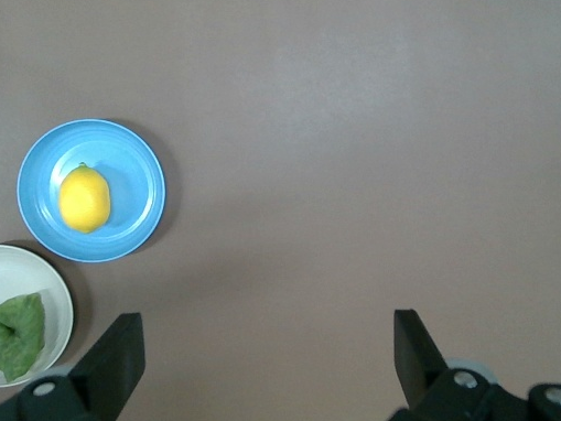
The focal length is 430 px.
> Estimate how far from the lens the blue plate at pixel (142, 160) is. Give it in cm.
60.2 centimeters.
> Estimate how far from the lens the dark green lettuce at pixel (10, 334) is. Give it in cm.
58.8 centimeters.
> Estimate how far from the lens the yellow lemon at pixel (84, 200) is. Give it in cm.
54.7 centimeters.
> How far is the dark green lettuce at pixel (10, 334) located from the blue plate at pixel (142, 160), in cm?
30.3 centimeters.
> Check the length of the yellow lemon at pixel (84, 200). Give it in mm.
91 millimeters.
